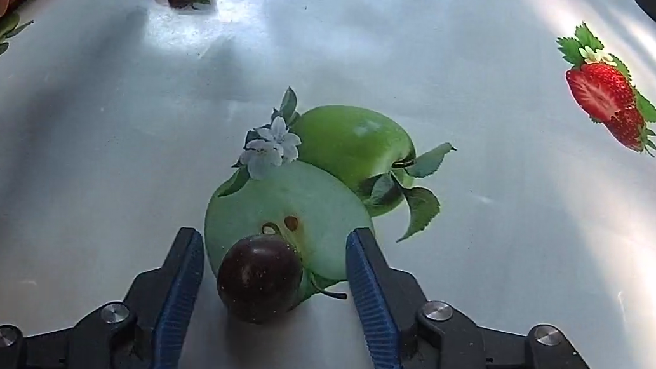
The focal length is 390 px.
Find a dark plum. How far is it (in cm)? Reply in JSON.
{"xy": [260, 277], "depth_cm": 10.4}
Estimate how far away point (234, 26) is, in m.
0.199
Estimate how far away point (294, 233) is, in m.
0.133
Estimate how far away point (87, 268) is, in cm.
13.0
